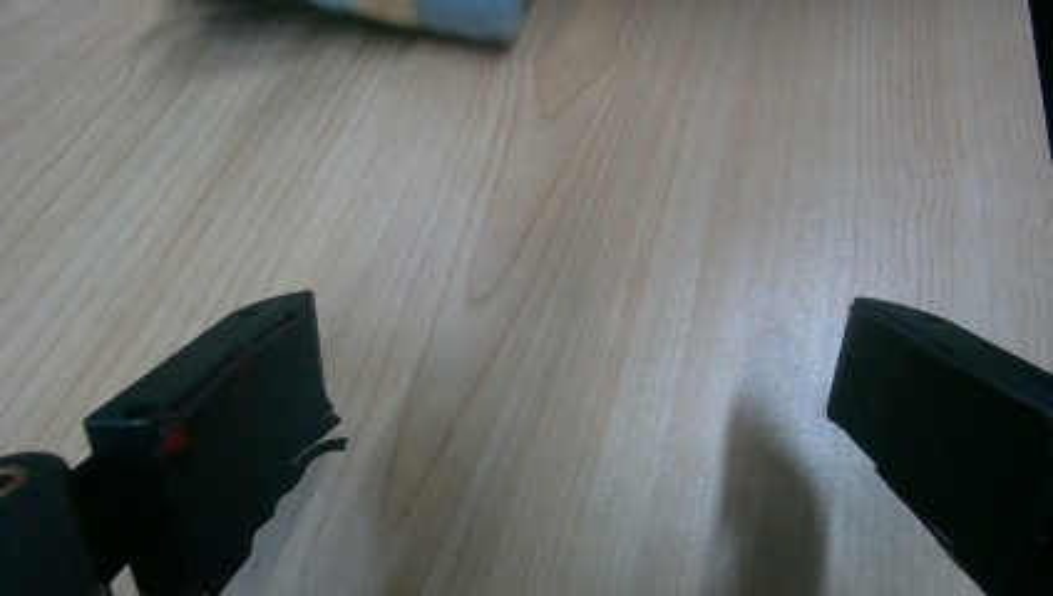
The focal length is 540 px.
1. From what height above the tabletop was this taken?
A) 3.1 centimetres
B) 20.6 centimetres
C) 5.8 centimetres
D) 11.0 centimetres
D
